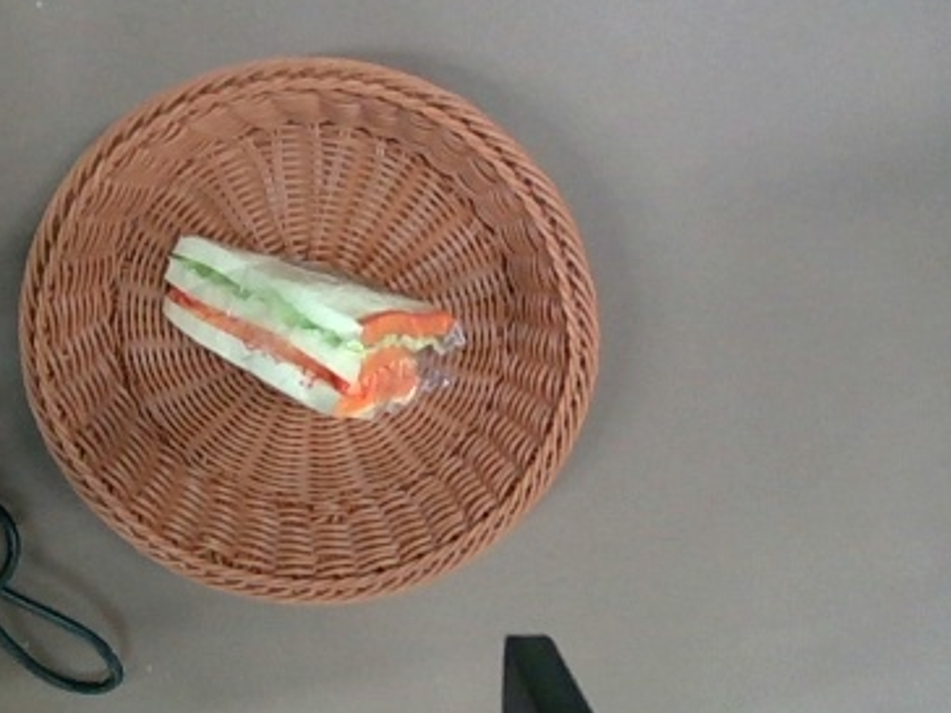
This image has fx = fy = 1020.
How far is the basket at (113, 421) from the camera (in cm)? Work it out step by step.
Actual size ≈ 29.0 cm
Edge pixels: (19, 330), (596, 330)
Apparent size = 596 − 19 = 577 px
Depth = focal length × actual size ÷ apparent size = 1020 × 29.0 ÷ 577 = 51.3 cm
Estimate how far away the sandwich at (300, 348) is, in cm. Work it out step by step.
Actual size ≈ 6.1 cm
Edge pixels: (286, 394), (324, 272)
Apparent size = √((324 − 286)² + (394 − 272)²) = 128 px
Depth = focal length × actual size ÷ apparent size = 1020 × 6.1 ÷ 128 = 48.6 cm
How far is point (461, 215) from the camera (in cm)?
52.8
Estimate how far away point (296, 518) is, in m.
0.561
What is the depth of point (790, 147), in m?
0.539
